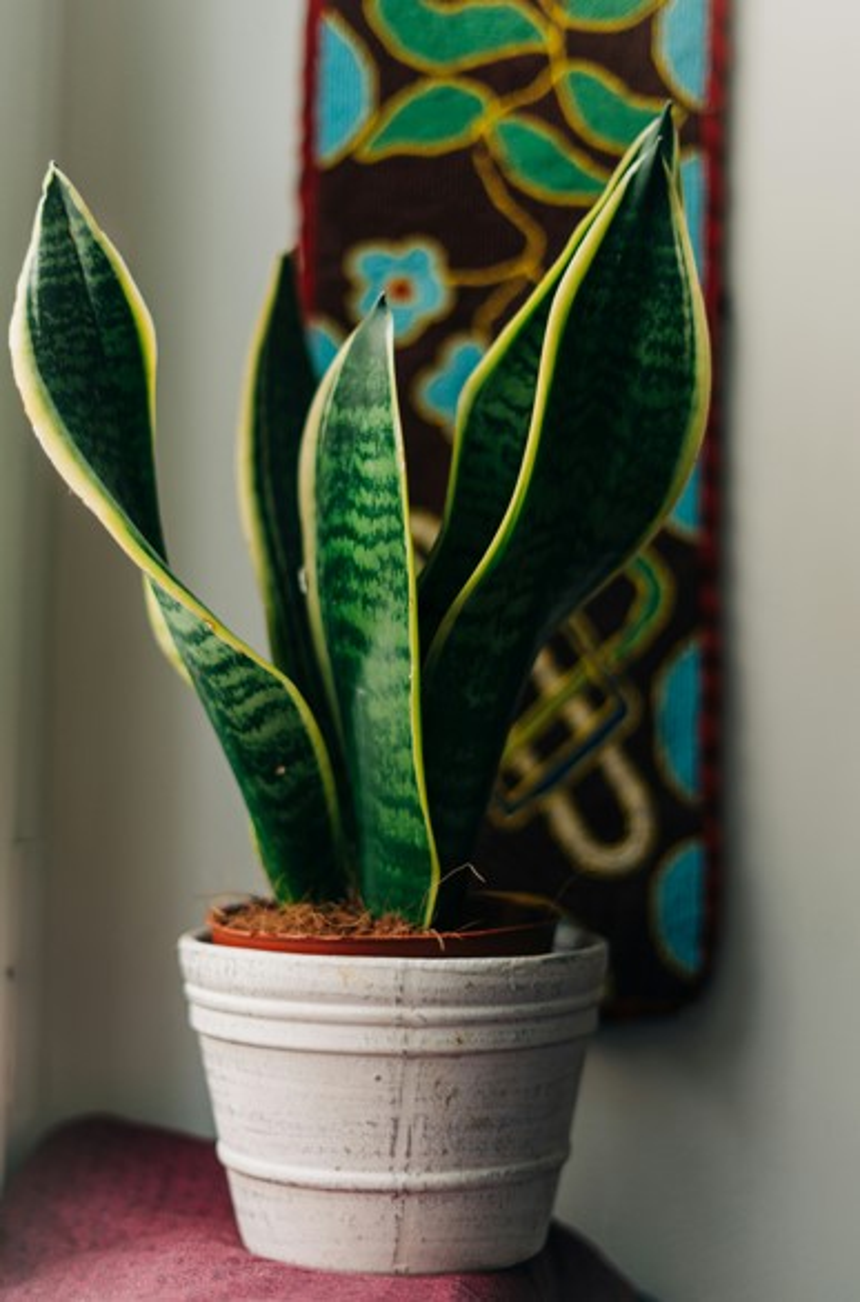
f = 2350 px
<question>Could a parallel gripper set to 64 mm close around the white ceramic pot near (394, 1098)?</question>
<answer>no</answer>
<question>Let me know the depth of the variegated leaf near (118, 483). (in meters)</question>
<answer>0.804 m</answer>
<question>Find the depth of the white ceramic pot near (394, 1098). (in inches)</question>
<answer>30.9 in</answer>
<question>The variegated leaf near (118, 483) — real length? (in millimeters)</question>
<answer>261 mm</answer>
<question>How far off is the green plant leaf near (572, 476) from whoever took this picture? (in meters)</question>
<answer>0.794 m</answer>
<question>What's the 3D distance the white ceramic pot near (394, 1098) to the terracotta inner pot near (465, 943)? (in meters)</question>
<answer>0.057 m</answer>
